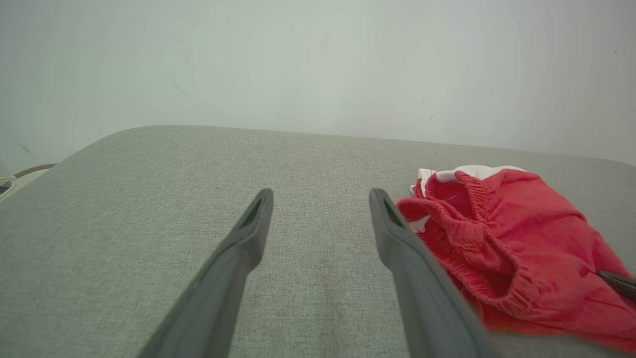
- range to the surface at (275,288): 16cm.
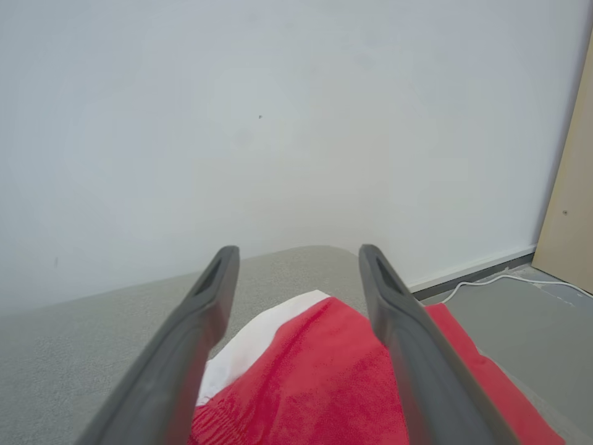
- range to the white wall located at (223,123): 50cm.
